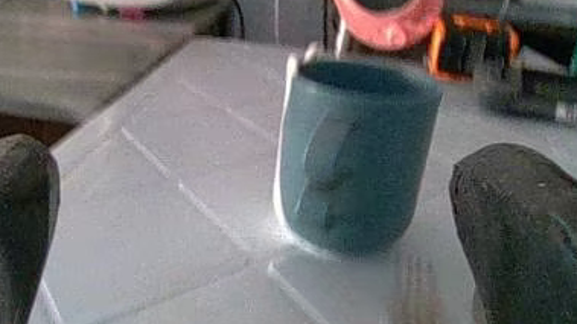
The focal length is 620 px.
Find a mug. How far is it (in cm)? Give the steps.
Pixel: (357, 117)
Opposite edges: (280, 148), (423, 164)
Size in pixels = sqrt((423 - 280)^2 + (164 - 148)^2) = 144 px
True size ≈ 7.1 cm
Distance from the camera = focal length * true size / size in pixels = 620 * 7.1 / 144 = 30.6 cm
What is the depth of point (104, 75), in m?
0.626
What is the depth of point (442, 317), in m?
0.279
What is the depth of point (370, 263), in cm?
31.8
